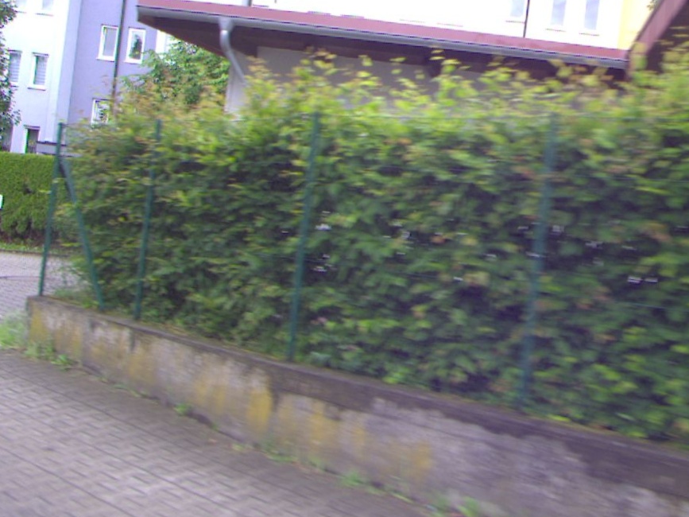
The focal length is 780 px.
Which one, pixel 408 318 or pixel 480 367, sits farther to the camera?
pixel 408 318

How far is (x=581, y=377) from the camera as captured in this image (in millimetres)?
4226

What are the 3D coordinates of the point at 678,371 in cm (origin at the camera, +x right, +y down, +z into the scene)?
(171, 56, 381)

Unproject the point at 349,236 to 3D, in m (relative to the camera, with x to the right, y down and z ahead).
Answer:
(0.05, -0.13, 5.16)

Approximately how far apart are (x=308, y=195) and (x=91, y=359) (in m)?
2.71

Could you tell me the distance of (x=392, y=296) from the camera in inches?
198

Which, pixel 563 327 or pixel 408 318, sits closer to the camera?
pixel 563 327

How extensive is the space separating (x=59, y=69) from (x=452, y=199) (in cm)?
3094

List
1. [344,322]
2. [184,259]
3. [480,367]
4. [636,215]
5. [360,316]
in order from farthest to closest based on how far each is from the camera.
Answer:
[184,259] → [344,322] → [360,316] → [480,367] → [636,215]

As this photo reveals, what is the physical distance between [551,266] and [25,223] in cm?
1621

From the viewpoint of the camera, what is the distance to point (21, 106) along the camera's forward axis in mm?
33368

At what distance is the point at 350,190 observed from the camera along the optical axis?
5.24m

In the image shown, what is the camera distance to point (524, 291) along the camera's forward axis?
4.39m

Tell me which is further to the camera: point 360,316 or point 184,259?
point 184,259

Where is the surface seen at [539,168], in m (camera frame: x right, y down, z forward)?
(1.09, -0.49, 4.28)

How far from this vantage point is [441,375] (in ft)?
15.8

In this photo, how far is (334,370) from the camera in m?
5.42

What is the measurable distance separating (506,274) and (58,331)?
176 inches

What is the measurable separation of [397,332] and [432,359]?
0.29m

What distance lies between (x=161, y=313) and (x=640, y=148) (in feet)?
14.3

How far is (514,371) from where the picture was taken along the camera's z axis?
446cm

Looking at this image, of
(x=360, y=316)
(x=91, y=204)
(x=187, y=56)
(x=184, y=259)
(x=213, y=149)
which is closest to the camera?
(x=360, y=316)

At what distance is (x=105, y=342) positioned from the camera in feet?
22.1
